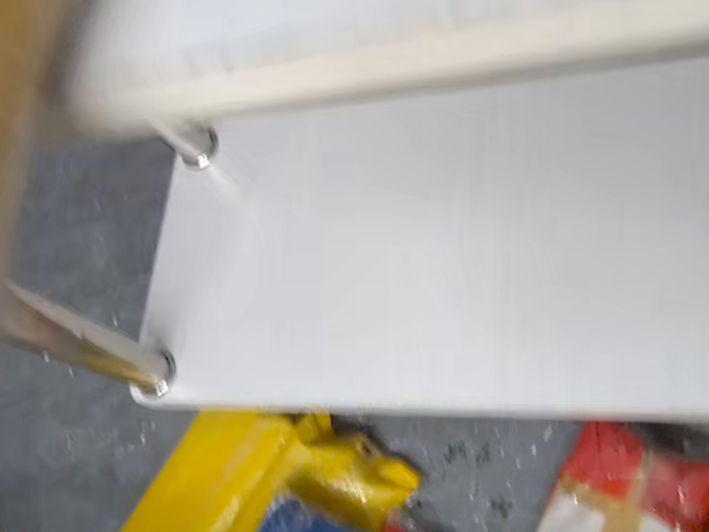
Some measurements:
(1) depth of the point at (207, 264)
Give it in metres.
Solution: The camera is 0.498 metres from the point at (207, 264).
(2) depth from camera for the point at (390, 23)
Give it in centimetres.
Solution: 12.7 centimetres or so.
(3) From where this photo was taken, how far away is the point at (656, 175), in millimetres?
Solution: 389 millimetres or so.
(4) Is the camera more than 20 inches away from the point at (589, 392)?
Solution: no
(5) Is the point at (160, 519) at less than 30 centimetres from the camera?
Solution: no
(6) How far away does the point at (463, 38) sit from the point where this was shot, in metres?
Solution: The point at (463, 38) sits about 0.121 metres away.
